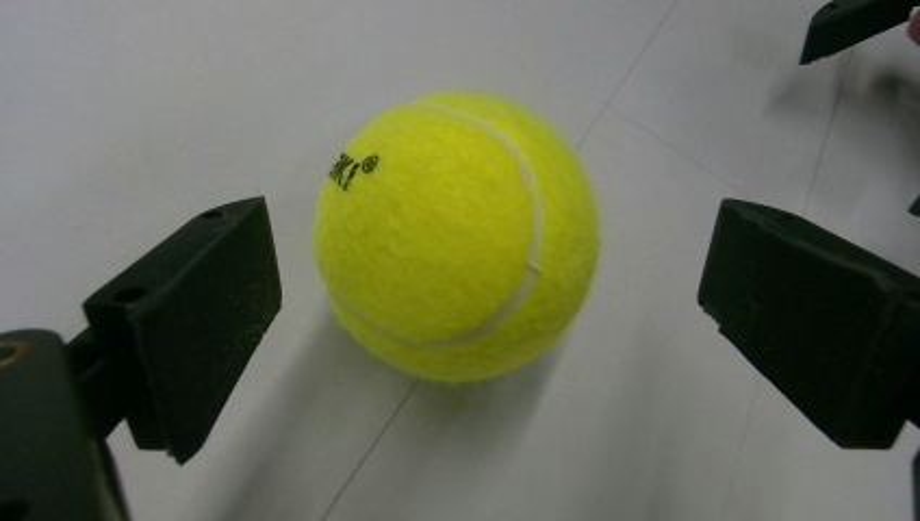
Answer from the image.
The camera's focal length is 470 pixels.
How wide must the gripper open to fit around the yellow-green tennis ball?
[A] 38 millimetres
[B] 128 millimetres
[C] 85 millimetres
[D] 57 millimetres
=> [D] 57 millimetres
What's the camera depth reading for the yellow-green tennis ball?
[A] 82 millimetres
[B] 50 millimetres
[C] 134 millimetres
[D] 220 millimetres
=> [A] 82 millimetres
